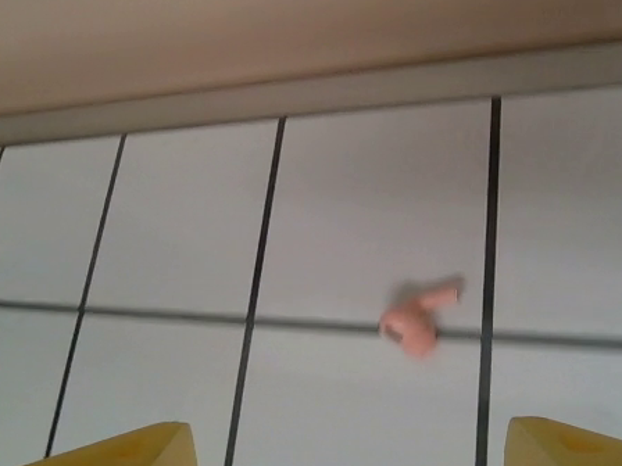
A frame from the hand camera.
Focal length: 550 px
Q1. I want to know how far the back wall near [310, 18] is from the camera.
A1. In camera coordinates, the back wall near [310, 18] has a depth of 25 centimetres.

Q2. The spot at [220, 196] is how far from the camera?
A2. Measured from the camera, the spot at [220, 196] is 27 centimetres away.

Q3. I'd like the distance from the camera to the spot at [539, 337].
A3. The z-distance from the camera to the spot at [539, 337] is 19 centimetres.

Q4. From the camera's viewpoint, is the spot at [306, 243] closer in than the spot at [145, 196]? True or false?
A4. true

Q5. From where the camera stands, is the spot at [492, 465] or the spot at [556, 107] closer?
A5. Checking the spot at [492, 465] against the spot at [556, 107], the one with less depth is the spot at [492, 465].

Q6. Looking at this photo, what's the depth of the spot at [361, 391]?
A6. The range from the camera to the spot at [361, 391] is 21 centimetres.

